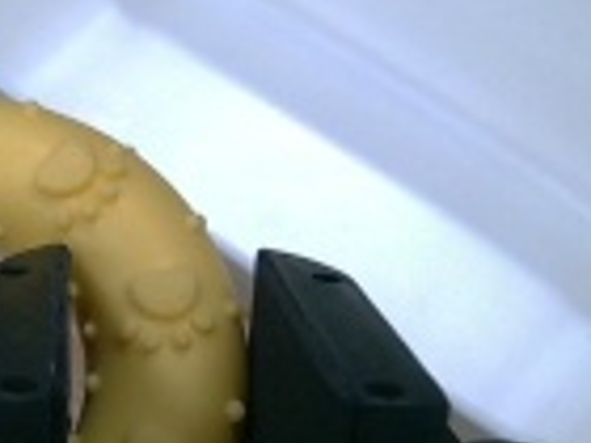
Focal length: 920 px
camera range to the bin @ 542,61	34cm
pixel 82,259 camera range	11cm
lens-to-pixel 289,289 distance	10cm
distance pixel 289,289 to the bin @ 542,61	26cm
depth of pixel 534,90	35cm
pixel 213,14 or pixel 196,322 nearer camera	pixel 196,322
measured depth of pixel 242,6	39cm
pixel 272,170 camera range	36cm
